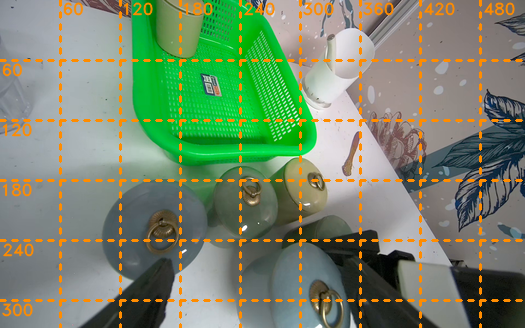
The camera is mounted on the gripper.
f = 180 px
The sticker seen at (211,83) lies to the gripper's left.
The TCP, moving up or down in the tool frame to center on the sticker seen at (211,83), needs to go 0.048 meters up.
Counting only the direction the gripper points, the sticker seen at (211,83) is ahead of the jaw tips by 0.343 meters.
